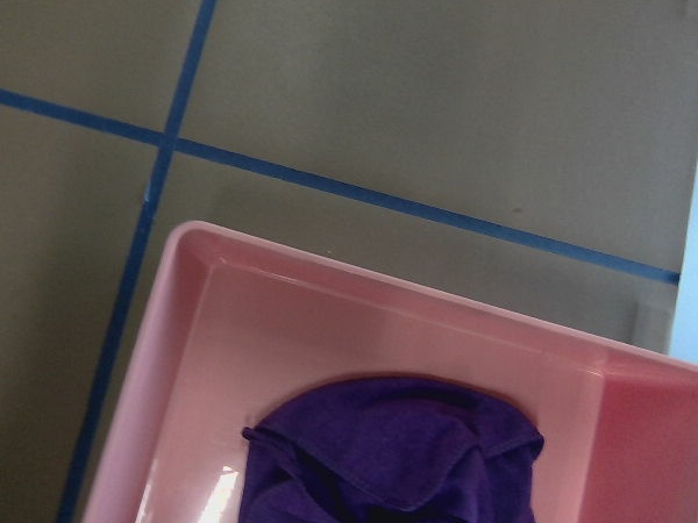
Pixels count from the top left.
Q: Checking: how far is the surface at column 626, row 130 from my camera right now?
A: roughly 43.9 cm
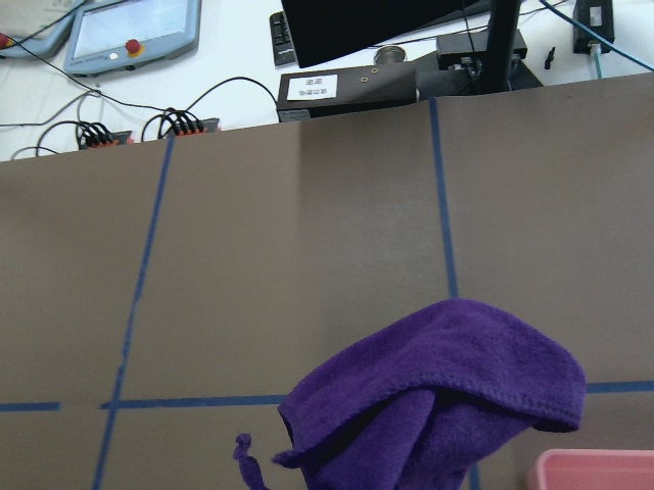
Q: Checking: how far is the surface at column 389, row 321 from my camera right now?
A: roughly 55.1 cm
